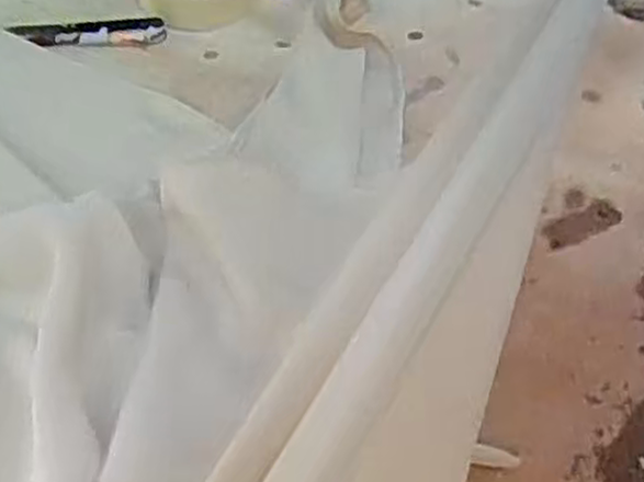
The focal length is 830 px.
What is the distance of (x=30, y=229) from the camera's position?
0.35 meters

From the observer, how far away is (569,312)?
0.38m

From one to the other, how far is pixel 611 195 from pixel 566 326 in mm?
91

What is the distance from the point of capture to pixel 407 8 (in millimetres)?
515

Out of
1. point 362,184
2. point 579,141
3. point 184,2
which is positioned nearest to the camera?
point 362,184

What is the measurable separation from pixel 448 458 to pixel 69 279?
172mm

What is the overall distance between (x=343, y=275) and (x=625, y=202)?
0.582 ft

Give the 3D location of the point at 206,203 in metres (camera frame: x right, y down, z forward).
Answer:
(-0.055, -0.018, 0.391)

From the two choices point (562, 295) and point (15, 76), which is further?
point (15, 76)

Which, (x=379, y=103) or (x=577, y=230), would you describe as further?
(x=379, y=103)

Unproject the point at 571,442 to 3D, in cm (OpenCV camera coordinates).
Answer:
(9.9, 8.0, 33.9)

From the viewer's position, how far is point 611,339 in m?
0.37

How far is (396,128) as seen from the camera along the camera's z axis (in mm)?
460

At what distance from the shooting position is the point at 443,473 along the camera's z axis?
0.852ft

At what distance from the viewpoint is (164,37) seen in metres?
0.51

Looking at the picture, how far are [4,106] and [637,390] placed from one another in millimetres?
362

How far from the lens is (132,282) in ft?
1.19

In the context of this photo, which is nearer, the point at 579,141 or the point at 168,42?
the point at 579,141

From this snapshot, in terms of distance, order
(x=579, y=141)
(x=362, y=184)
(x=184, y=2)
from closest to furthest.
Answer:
(x=362, y=184) → (x=579, y=141) → (x=184, y=2)

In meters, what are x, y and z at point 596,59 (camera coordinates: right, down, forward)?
(0.155, -0.103, 0.486)

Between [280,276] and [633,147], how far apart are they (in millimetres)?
215

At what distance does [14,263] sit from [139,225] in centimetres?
5.9

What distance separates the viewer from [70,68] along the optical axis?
0.50m
